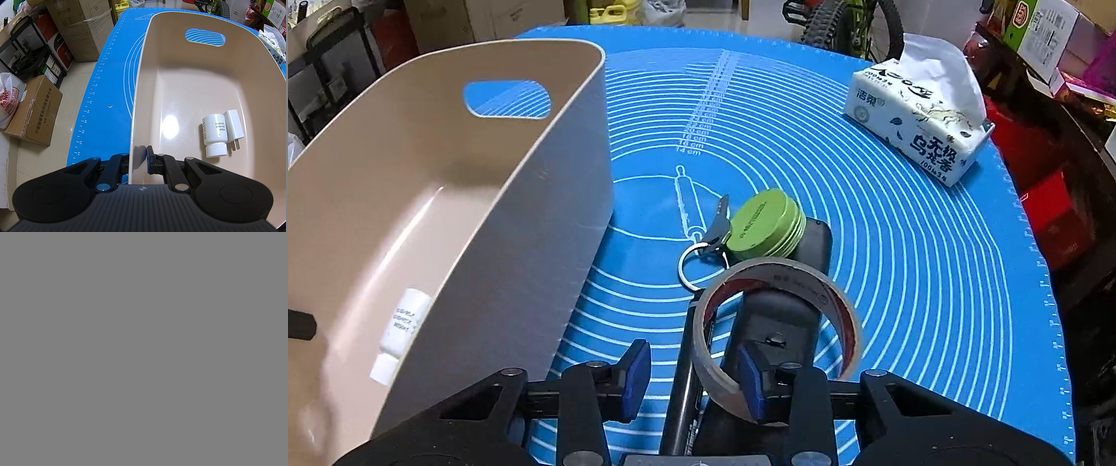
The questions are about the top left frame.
### Check whether the distance from the camera to the surface at x=98, y=43 is below 200 cm.
Yes

### Report the depth difference of the surface at x=57, y=167 with respect to the white plug adapter @ x=234, y=127. [centimeters] No need to be exact.
46 cm

### Can you tell me whether the surface at x=213, y=67 or the white bottle @ x=214, y=132 is closer to the camera?
The white bottle @ x=214, y=132

### Using depth, how far is the white plug adapter @ x=234, y=127 from the surface at x=61, y=137? [centimeters] No need to be exact.
84 cm

### Ranking the surface at x=152, y=5 and the surface at x=61, y=137 by distance from the camera, which comes out farther?
The surface at x=152, y=5

### distance camera the surface at x=164, y=14
[centimeters] No need to be exact.
16 cm

### What's the 3D distance the surface at x=164, y=14 to the white bottle @ x=214, y=132? [centimeters] No need to be exact.
19 cm

